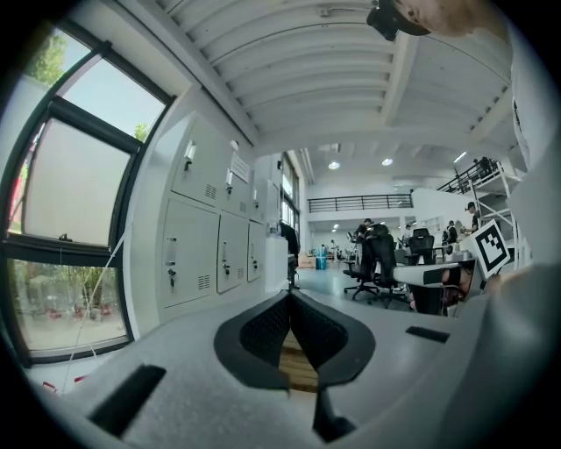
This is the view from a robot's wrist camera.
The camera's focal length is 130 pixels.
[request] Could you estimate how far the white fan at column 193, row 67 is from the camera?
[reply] No white fan in this image.
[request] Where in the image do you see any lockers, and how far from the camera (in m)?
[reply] column 210, row 250, 0.613 m
